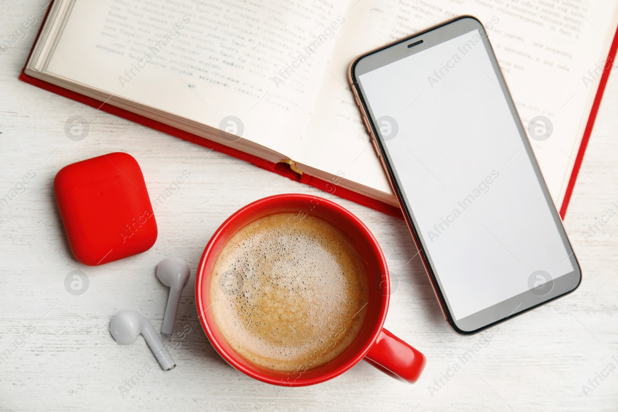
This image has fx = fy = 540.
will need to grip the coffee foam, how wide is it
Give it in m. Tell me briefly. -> It measures about 0.076 meters.
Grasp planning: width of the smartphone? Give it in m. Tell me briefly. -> That'd be about 0.074 meters.
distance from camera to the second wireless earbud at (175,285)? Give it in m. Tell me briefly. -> About 0.273 meters.
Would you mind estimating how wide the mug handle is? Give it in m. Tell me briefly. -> I'd say 0.017 meters.
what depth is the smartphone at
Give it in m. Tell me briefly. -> Roughly 0.283 meters.
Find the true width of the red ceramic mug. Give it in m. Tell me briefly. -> It's about 0.085 meters across.
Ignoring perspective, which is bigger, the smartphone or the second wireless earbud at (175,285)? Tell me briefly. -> It's the smartphone.
